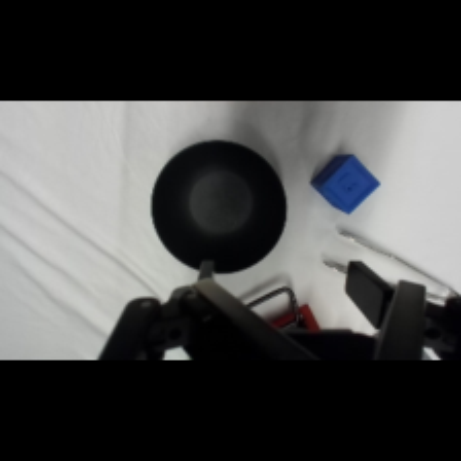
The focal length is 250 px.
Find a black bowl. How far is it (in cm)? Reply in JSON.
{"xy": [219, 202], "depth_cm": 37.9}
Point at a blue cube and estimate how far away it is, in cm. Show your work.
Location: (344, 182)
Edge pixels: (328, 165), (363, 200)
Size in pixels = √((363 − 328)² + (200 − 165)²) = 49 px
Physical size ≈ 6.7 cm
Distance = focal length × physical size / size in pixels = 250 × 6.7 / 49 = 34.2 cm
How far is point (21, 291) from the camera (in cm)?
42.2
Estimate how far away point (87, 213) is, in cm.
38.7
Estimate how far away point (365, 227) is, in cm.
39.6
